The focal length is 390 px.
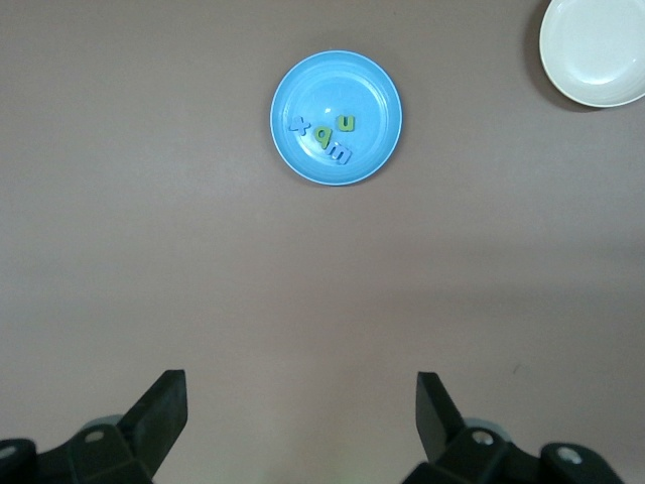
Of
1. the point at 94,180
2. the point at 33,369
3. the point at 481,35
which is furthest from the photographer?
the point at 33,369

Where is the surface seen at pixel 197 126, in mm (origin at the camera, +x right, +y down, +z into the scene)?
(-207, -193, 627)

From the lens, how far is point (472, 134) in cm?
60.8

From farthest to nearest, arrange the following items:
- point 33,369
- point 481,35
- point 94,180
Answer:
point 33,369, point 94,180, point 481,35

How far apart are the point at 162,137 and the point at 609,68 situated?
69.6 cm

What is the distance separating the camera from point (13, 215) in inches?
25.99

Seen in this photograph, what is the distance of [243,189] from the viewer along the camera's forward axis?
2.087 ft

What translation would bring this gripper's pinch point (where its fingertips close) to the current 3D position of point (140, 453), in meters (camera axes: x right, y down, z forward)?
(-0.045, 0.000, -0.048)

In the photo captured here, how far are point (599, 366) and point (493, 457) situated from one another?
2.298ft

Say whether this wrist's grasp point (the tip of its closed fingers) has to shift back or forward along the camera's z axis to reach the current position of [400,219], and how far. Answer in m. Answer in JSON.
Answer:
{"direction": "forward", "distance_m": 0.465}

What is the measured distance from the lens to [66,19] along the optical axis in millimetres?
617

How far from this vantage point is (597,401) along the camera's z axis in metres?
0.651

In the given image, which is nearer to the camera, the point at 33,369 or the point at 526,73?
the point at 526,73

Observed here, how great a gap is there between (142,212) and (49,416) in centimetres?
41.8

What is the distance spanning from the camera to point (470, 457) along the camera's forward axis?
3.81 inches

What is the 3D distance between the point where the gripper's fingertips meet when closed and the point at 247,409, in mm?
580

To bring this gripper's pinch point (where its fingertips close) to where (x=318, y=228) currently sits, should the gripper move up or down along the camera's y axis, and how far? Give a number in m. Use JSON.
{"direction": "up", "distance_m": 0.091}

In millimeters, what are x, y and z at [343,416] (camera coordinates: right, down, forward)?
(30, 296, 676)

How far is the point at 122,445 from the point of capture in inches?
3.98

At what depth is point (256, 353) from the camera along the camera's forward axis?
0.670 meters

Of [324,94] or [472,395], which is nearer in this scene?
[324,94]

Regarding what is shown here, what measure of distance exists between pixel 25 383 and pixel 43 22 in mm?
615

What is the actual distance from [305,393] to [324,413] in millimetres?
48

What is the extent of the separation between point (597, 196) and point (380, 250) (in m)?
0.350

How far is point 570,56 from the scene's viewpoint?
57.9 cm

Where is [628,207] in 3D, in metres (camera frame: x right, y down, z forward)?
(0.477, -0.062, 0.610)

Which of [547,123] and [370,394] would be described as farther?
[370,394]
